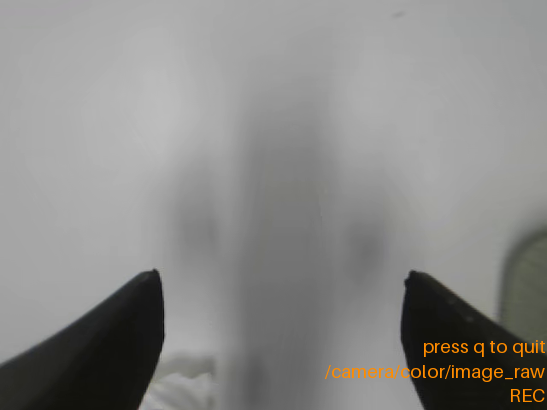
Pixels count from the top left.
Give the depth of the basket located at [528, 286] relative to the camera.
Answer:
0.257 metres
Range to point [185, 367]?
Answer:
0.246 metres
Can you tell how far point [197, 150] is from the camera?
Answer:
0.224 metres
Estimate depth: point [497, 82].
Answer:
0.236 metres
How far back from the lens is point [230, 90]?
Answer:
0.220 metres
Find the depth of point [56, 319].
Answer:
0.232 metres
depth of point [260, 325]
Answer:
0.246 metres
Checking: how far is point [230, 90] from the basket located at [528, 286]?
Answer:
0.212 metres
